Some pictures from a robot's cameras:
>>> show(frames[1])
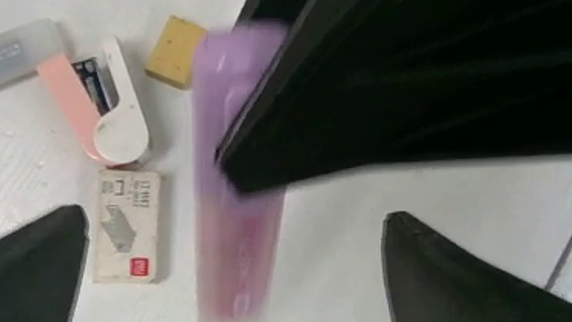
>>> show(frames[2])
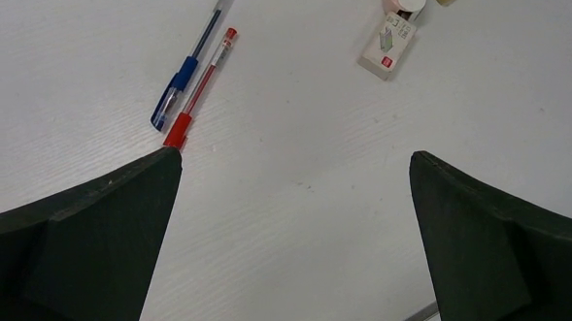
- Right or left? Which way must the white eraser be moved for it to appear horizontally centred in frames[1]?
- Right.
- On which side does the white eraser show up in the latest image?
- Right.
